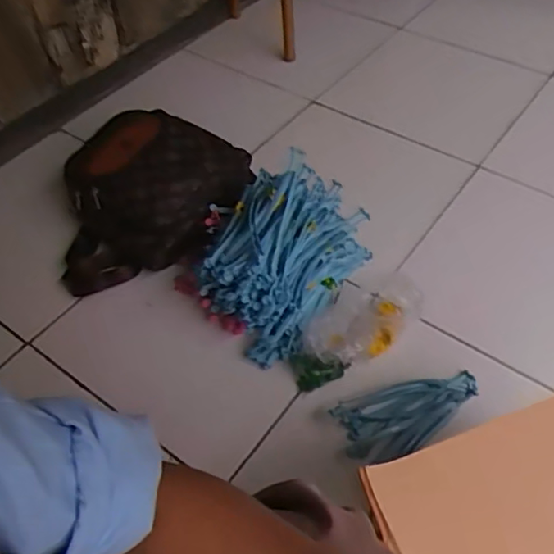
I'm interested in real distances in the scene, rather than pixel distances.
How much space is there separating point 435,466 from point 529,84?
3.226 feet

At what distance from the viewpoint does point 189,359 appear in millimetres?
876

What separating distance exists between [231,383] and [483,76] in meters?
0.845

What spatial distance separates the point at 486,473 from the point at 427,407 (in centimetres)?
27.6

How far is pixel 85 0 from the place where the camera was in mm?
1149

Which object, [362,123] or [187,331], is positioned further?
[362,123]

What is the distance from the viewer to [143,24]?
4.088 feet

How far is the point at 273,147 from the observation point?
1.147 m

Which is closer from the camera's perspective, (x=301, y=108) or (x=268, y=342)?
(x=268, y=342)

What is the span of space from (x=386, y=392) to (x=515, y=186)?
501mm

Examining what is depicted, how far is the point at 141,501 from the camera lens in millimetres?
300

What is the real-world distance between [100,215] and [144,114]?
0.199 metres

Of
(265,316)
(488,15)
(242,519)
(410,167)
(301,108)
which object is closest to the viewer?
(242,519)

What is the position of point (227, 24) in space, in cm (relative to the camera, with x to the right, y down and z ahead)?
(-11.6, -59.1, 137.4)

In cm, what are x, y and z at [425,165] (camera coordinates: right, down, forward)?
(28.0, -21.1, 110.3)

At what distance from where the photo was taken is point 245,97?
1.246m

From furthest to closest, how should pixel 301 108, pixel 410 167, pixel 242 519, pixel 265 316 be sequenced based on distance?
pixel 301 108 → pixel 410 167 → pixel 265 316 → pixel 242 519

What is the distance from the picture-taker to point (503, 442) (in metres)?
0.529

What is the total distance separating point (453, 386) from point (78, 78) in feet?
3.084

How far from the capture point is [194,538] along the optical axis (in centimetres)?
30.5

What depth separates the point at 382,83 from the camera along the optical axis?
1.241 metres

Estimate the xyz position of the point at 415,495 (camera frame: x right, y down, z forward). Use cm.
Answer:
(12.4, 19.6, 52.6)

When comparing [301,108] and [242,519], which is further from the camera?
[301,108]
